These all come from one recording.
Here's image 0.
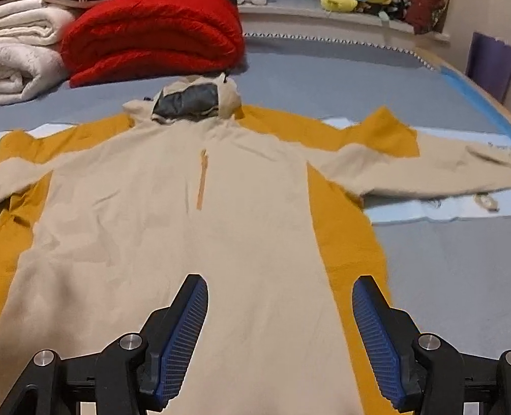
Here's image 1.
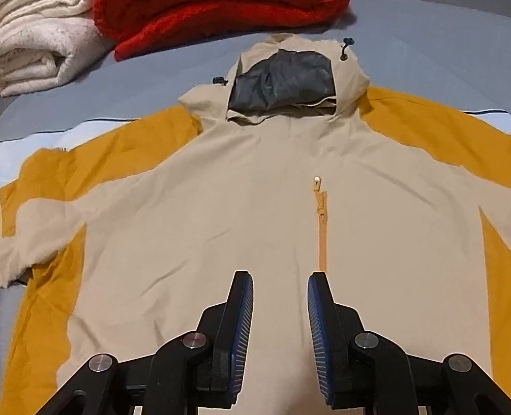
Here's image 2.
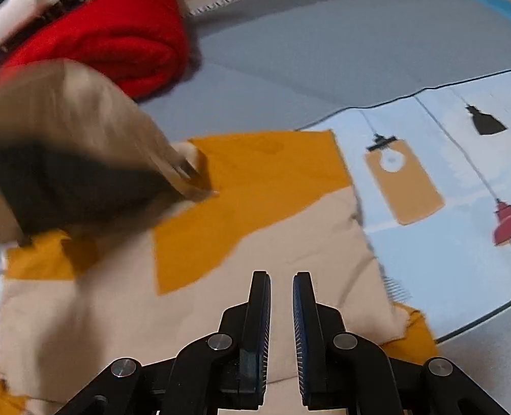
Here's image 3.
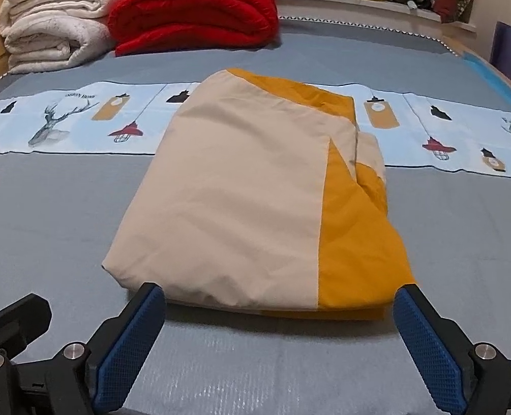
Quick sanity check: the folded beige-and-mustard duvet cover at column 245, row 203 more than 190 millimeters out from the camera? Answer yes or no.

yes

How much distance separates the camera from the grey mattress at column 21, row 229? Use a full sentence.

As far as I can tell, the grey mattress at column 21, row 229 is 390 millimeters from the camera.

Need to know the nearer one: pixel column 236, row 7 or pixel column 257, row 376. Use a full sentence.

Looking at pixel column 236, row 7 and pixel column 257, row 376, the camera sits closer to pixel column 257, row 376.

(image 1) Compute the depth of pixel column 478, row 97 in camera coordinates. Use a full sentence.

Pixel column 478, row 97 appears at a camera distance of 393 millimeters.

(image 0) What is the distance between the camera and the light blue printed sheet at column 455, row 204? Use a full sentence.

From the lens, the light blue printed sheet at column 455, row 204 is about 495 millimeters away.

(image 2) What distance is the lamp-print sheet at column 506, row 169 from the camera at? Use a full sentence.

The camera sees the lamp-print sheet at column 506, row 169 at a depth of 297 millimeters.

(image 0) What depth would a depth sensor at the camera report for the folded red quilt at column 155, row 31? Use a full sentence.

The range from the camera to the folded red quilt at column 155, row 31 is 762 millimeters.

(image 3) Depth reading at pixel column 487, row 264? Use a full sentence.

Along the camera's viewing axis, pixel column 487, row 264 is 345 millimeters out.

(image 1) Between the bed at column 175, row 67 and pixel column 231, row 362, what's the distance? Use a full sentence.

The actual distance between the bed at column 175, row 67 and pixel column 231, row 362 is close to 632 millimeters.

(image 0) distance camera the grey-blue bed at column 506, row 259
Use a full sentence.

The range from the camera to the grey-blue bed at column 506, row 259 is 397 millimeters.

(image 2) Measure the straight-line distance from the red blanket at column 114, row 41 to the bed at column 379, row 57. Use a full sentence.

The distance from the red blanket at column 114, row 41 to the bed at column 379, row 57 is 508 millimeters.

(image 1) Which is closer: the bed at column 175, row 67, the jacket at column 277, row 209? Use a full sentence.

Comparing the bed at column 175, row 67 with the jacket at column 277, row 209, the nearer to the camera is the jacket.

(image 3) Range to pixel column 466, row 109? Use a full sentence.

Along the camera's viewing axis, pixel column 466, row 109 is 678 millimeters out.

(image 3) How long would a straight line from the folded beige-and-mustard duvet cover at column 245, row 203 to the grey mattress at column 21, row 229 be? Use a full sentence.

distance from the folded beige-and-mustard duvet cover at column 245, row 203 to the grey mattress at column 21, row 229 is roughly 362 millimeters

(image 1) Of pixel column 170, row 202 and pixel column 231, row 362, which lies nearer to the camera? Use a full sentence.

Looking at pixel column 170, row 202 and pixel column 231, row 362, the camera sits closer to pixel column 231, row 362.

